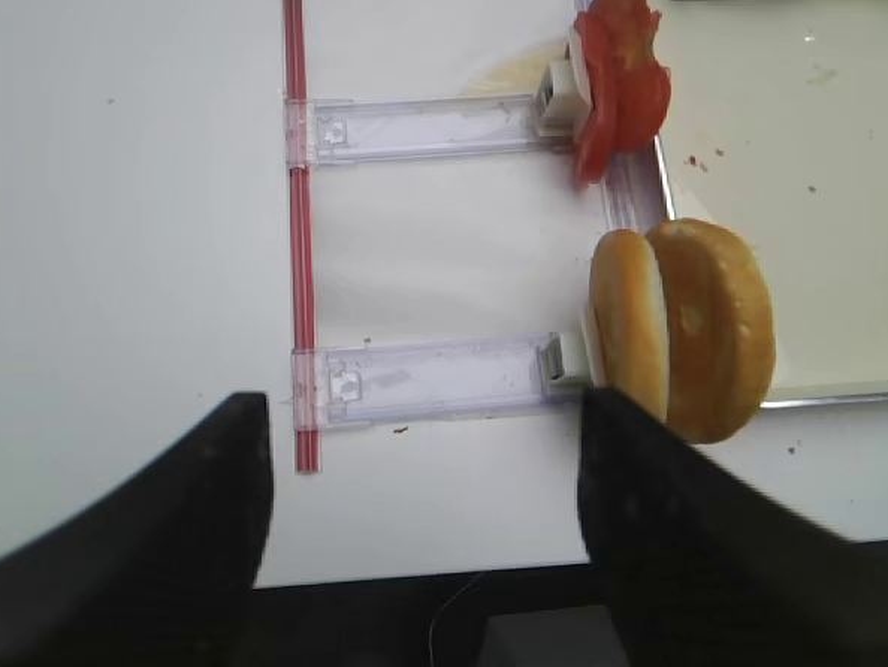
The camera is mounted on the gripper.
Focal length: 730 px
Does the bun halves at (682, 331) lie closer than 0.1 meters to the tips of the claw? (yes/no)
no

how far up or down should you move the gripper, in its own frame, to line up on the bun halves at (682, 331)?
down 0.064 meters

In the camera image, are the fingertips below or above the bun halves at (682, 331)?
below

